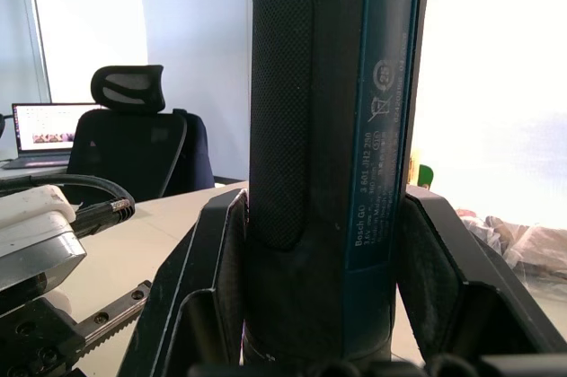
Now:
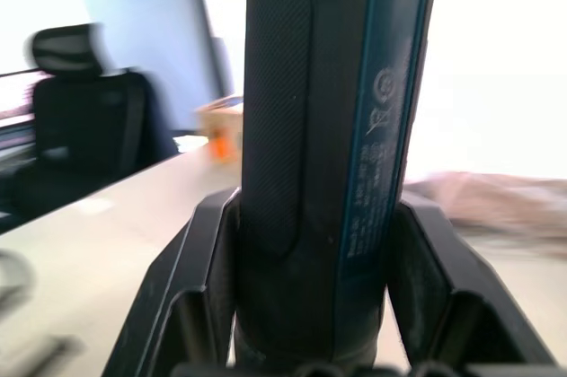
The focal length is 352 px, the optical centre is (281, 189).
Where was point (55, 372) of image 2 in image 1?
hidden
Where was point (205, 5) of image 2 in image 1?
hidden
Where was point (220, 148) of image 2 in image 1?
hidden
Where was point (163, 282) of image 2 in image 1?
on the gripper
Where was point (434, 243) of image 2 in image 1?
on the gripper
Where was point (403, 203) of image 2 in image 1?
on the gripper
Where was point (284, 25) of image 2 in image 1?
on the gripper
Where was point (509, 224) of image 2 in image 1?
out of view
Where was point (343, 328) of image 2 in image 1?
on the gripper
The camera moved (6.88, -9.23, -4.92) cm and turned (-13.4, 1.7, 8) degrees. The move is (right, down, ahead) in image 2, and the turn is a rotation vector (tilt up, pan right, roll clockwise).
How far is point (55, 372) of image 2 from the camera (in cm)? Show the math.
Same point in image 1: hidden, so can't triangulate
Depth ≈ 34.1 cm
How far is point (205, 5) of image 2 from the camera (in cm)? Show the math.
Same point in image 1: hidden, so can't triangulate
Depth ≈ 100.6 cm
